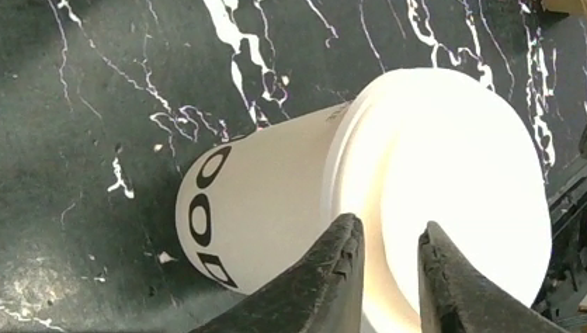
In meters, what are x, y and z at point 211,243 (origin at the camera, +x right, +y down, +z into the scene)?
(-0.028, 0.028, 0.227)

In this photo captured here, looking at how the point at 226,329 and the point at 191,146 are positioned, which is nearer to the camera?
the point at 226,329

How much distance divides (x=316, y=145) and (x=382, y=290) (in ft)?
0.160

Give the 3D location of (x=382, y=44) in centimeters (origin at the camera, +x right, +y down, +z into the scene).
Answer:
(5.1, -6.9, 33.7)

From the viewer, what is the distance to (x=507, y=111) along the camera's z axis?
186mm

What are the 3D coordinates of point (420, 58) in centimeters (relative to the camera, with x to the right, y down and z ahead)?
(7.7, -6.5, 35.8)

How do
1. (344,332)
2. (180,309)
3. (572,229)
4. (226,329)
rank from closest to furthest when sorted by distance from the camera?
(226,329) → (344,332) → (180,309) → (572,229)

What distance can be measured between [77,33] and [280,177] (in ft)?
0.318

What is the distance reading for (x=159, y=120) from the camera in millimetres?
250

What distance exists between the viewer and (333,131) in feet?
0.592

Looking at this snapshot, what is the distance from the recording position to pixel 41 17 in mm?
224

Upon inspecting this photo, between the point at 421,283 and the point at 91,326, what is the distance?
15.1cm

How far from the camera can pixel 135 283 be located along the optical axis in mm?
240

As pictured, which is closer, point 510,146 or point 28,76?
point 510,146

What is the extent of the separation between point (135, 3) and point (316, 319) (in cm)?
19.2

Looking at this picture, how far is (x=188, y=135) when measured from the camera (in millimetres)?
258

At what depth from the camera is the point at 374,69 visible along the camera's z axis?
1.086 feet

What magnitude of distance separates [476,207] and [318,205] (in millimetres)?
46

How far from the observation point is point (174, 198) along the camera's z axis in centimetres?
25.3

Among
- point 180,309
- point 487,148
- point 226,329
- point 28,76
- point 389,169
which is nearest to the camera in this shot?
point 226,329

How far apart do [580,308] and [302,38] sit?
34.3 cm

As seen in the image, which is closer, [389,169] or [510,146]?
[389,169]

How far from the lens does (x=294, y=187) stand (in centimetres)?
18.6
